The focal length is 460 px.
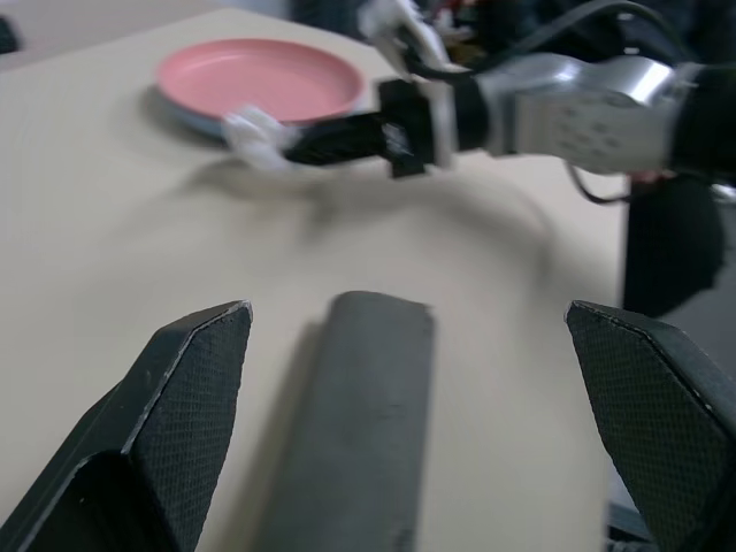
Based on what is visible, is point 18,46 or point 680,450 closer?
point 680,450

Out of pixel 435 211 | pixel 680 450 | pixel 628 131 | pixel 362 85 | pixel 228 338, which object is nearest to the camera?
pixel 680 450

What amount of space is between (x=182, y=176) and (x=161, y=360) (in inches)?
12.55

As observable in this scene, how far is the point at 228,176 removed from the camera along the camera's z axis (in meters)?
0.358

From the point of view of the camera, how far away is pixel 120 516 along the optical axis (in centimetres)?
5.8

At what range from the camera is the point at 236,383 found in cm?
9.1

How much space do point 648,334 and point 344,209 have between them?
28.3 cm

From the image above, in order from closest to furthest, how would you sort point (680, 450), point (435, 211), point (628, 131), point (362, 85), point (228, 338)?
point (680, 450)
point (228, 338)
point (628, 131)
point (435, 211)
point (362, 85)

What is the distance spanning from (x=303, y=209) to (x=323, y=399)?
178 mm

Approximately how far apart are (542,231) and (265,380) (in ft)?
0.796

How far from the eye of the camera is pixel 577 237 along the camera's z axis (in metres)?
0.357

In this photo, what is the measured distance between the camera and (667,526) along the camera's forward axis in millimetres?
68

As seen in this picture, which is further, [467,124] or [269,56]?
[269,56]

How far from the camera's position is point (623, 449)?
8.0 centimetres

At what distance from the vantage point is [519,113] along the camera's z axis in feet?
0.961

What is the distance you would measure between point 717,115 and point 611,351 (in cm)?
24.0

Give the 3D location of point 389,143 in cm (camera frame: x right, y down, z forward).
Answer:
(1.4, -9.2, 30.6)

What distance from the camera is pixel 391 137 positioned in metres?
0.304

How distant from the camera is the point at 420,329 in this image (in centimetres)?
22.9

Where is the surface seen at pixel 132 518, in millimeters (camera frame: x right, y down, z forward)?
(-31, 31, 59)

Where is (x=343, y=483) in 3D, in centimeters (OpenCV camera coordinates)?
(-0.9, 7.6, 16.8)
